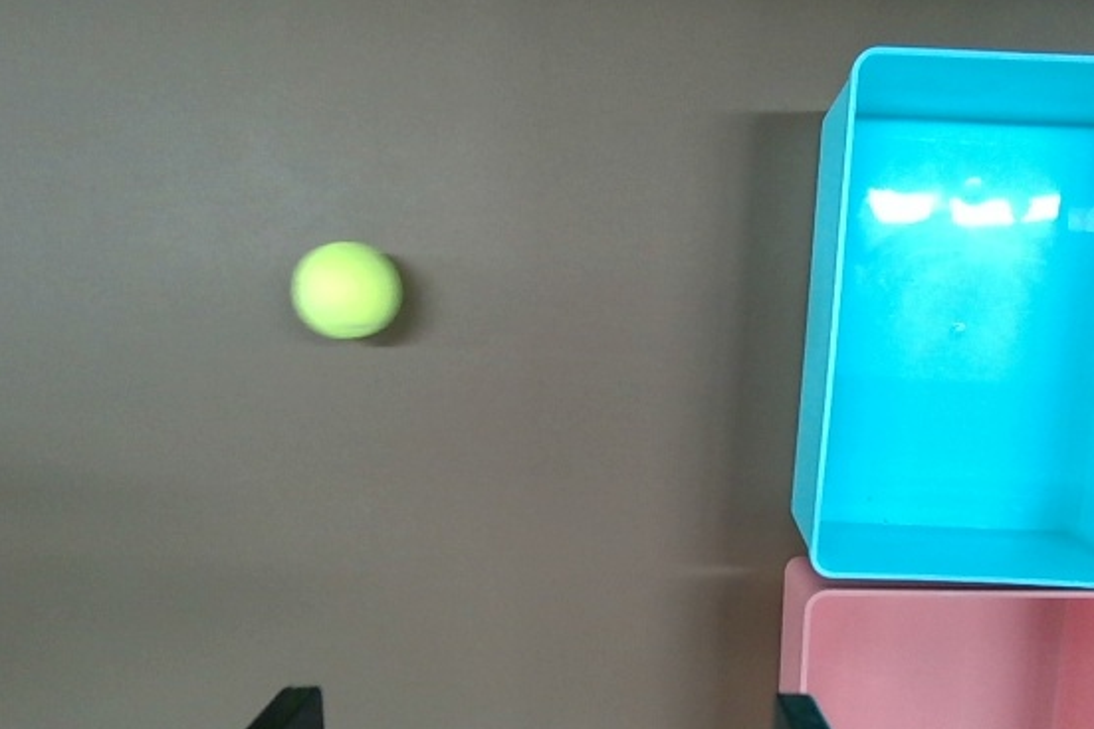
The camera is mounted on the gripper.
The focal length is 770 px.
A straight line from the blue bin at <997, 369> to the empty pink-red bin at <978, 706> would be twenty-seven centimetres long.
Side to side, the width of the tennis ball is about eight centimetres.
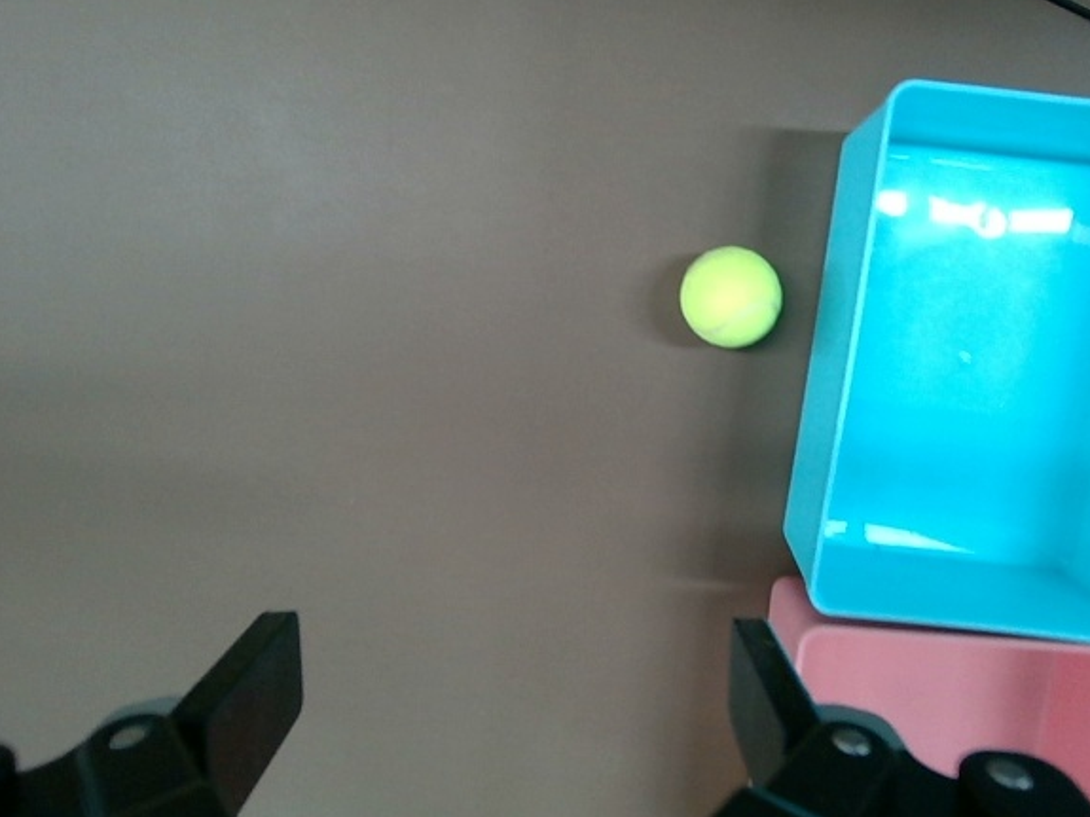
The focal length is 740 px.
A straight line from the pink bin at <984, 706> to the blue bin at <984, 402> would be twenty-four centimetres long.
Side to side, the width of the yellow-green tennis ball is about seven centimetres.
